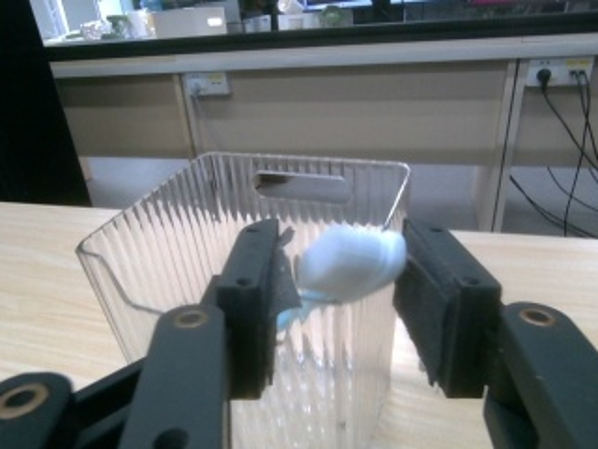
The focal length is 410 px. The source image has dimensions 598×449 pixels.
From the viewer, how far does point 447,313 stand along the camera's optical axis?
0.074 m

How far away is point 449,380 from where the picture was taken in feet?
0.248

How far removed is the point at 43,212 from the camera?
459 millimetres

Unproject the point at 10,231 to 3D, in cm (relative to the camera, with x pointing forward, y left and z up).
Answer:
(42.3, 29.9, -0.7)

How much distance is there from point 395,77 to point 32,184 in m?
1.200

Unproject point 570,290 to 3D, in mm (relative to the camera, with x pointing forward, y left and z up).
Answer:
(275, -187, -46)

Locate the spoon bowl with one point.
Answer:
(352,262)

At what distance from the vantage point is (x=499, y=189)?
1386 mm

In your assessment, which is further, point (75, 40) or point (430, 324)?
point (75, 40)

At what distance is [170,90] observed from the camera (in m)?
1.447

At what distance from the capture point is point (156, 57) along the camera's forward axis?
3.490 feet

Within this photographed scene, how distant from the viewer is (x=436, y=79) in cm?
125.4

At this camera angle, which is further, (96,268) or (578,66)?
(578,66)

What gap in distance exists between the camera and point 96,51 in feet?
3.632

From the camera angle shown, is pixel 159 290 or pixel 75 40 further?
pixel 75 40

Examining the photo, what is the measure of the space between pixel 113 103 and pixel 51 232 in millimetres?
1284

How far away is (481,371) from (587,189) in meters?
1.971

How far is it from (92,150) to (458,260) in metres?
1.810
